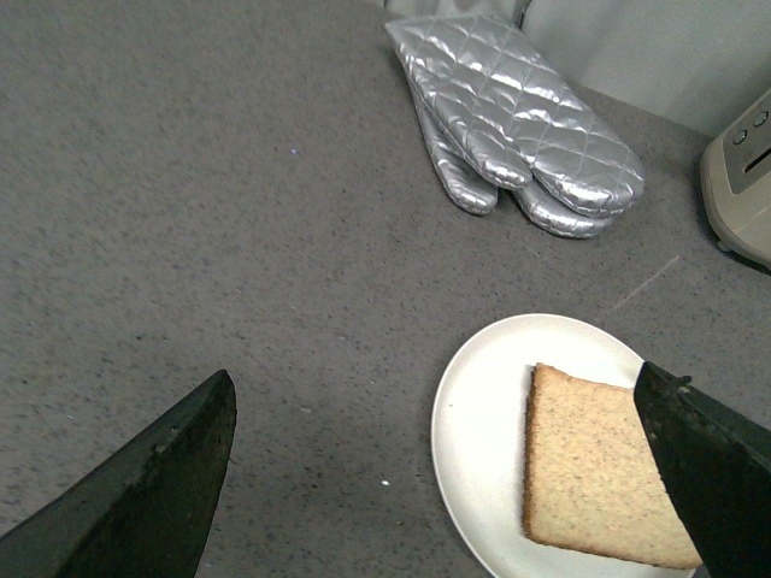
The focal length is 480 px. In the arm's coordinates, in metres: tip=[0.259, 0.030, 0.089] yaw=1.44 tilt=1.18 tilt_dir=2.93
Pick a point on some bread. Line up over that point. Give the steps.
Bread: pixel (595, 494)
Going straight down, the gripper lands at: (317, 545)
Offset right in the image ≈ 0.159 m
Offset up in the image ≈ 0.032 m
Image right, in the arm's axes = (cos(yaw), sin(yaw)) = (cos(1.44), sin(1.44)) = (0.130, 0.991)
Image up, in the arm's axes = (-sin(yaw), cos(yaw)) = (-0.991, 0.130)
Move = offset right · image right + offset up · image up = 0.159 · (0.130, 0.991) + 0.032 · (-0.991, 0.130) = (-0.011, 0.162) m
New position = tip + move = (0.259, 0.030) + (-0.011, 0.162) = (0.248, 0.192) m
Length of the move = √((-0.011)² + 0.162²) = 0.162 m
Lined up before the move (within 0.02 m)? 0.162 ≥ 0.02, so no
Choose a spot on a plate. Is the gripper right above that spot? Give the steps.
Plate: pixel (477, 422)
Going straight down, the gripper lands at: (317, 545)
Offset right in the image ≈ 0.095 m
Offset up in the image ≈ 0.076 m
Image right, in the arm's axes = (cos(yaw), sin(yaw)) = (cos(1.44), sin(1.44)) = (0.130, 0.991)
Image up, in the arm's axes = (-sin(yaw), cos(yaw)) = (-0.991, 0.130)
Move = offset right · image right + offset up · image up = 0.095 · (0.130, 0.991) + 0.076 · (-0.991, 0.130) = (-0.063, 0.104) m
New position = tip + move = (0.259, 0.030) + (-0.063, 0.104) = (0.196, 0.134) m
Length of the move = √((-0.063)² + 0.104²) = 0.122 m
Lined up (within 0.02 m)? 0.122 ≥ 0.02, so no
